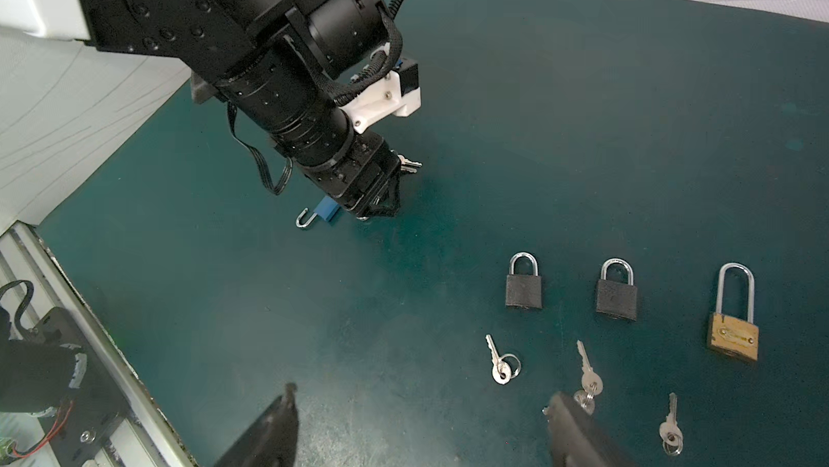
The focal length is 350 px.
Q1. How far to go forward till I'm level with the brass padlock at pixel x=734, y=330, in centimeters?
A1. ~13.8 cm

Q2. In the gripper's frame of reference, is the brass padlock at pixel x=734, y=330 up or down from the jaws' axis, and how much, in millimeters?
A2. down: 108 mm

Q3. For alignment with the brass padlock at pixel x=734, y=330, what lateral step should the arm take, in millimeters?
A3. right: 243 mm

